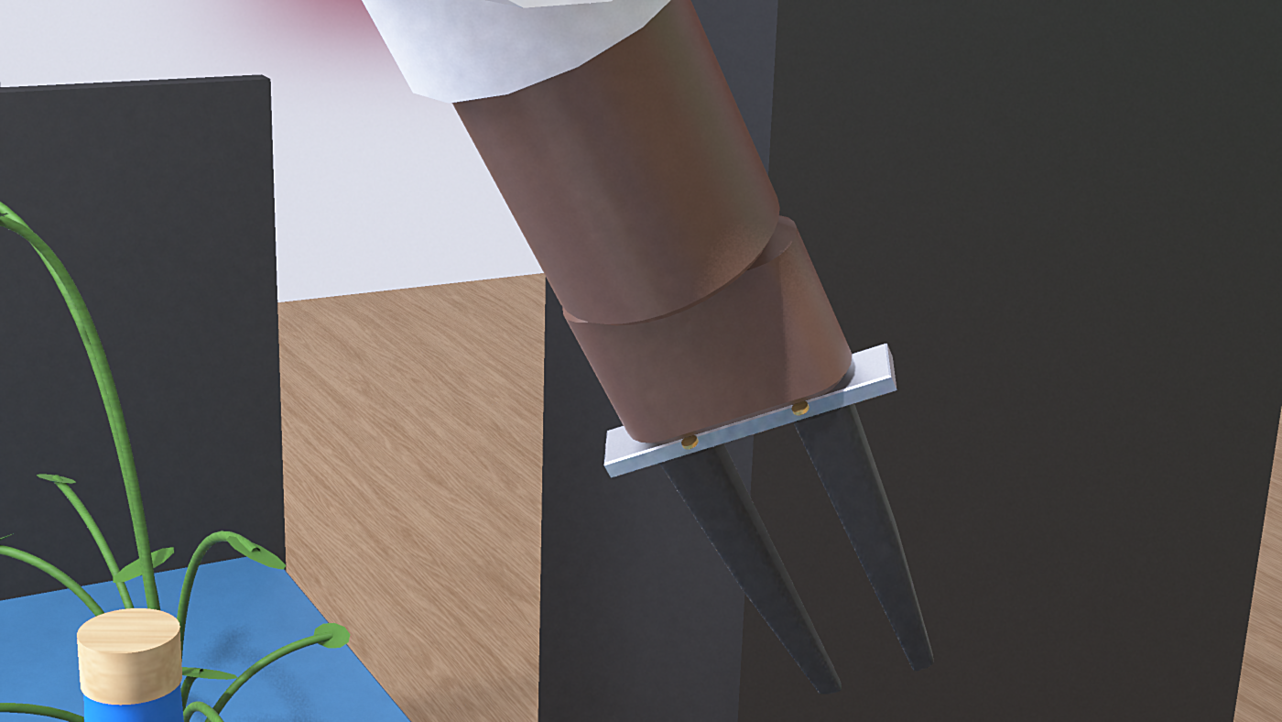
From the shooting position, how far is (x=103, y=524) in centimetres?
124.6

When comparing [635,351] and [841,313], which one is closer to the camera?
[635,351]

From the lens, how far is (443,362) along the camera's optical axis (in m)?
4.56

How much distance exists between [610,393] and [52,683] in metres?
0.73

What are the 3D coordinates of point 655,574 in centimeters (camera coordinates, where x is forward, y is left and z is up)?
(149.8, -1.2, -17.9)

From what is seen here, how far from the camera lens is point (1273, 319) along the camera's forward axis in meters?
1.58

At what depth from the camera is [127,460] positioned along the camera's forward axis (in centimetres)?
74.3

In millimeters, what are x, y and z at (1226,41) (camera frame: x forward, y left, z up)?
(1451, -476, 259)

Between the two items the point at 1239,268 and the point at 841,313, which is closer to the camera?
the point at 841,313

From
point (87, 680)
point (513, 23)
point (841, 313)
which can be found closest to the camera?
point (513, 23)

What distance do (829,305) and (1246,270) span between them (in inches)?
45.18

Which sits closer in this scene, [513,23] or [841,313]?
[513,23]

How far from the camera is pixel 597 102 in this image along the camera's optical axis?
16.87 inches

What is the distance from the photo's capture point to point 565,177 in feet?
1.45

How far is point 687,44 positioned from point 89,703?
0.890 ft

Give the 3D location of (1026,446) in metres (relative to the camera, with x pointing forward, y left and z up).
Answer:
(1.474, -0.319, -0.071)

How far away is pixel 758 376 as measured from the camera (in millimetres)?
499

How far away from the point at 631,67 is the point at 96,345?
0.37 meters

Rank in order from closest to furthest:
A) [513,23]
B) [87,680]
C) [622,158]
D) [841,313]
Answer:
[513,23], [622,158], [87,680], [841,313]

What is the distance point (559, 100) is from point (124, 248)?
0.84 metres

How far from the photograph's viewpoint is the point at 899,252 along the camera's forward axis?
1349mm

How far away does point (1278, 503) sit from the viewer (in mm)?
3836

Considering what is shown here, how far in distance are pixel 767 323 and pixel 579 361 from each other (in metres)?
1.09
